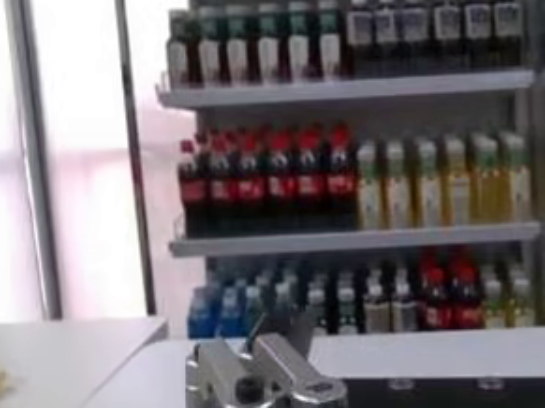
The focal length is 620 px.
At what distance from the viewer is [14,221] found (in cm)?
234.7

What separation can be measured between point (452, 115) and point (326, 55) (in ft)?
1.510

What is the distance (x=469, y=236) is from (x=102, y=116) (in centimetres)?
148.2

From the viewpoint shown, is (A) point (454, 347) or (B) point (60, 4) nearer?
(A) point (454, 347)

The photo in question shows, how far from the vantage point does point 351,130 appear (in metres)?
1.758

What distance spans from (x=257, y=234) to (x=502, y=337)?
93.3 centimetres

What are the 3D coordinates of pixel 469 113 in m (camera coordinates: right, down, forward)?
(0.563, -0.260, 1.701)

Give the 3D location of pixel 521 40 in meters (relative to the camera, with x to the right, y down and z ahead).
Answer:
(0.602, -0.398, 1.404)

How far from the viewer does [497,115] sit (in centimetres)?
168.9

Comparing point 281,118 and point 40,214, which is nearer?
point 281,118

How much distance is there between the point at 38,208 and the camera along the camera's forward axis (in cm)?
238.5

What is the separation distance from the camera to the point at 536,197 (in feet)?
4.593

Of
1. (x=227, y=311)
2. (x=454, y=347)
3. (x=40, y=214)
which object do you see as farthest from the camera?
(x=40, y=214)

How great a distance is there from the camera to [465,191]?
1.437 metres

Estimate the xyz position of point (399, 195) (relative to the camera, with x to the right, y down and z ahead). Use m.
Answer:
(0.308, -0.020, 1.469)

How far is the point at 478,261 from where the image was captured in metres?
1.637

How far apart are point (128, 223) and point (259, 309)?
100.8 cm

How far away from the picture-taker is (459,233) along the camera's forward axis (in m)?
1.417

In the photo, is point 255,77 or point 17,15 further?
point 17,15

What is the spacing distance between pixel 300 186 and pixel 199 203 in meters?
0.254

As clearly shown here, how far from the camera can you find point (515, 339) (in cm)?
63.5

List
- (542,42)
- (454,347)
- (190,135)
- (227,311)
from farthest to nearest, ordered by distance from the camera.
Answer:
1. (190,135)
2. (227,311)
3. (542,42)
4. (454,347)

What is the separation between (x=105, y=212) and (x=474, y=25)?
155.2 centimetres
